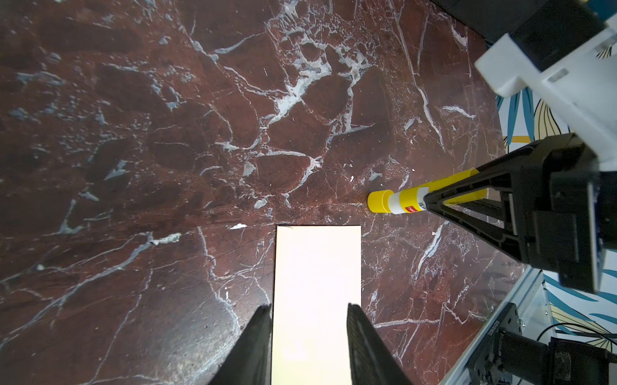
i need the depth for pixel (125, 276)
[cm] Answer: Depth: 15.0cm.
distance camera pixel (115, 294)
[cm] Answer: Somewhere near 14.7cm.
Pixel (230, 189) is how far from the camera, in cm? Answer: Estimated at 19.0cm.
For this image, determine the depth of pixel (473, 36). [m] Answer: Its depth is about 0.474m.
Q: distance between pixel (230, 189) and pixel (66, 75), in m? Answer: About 0.125m.
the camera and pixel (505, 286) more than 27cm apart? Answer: yes
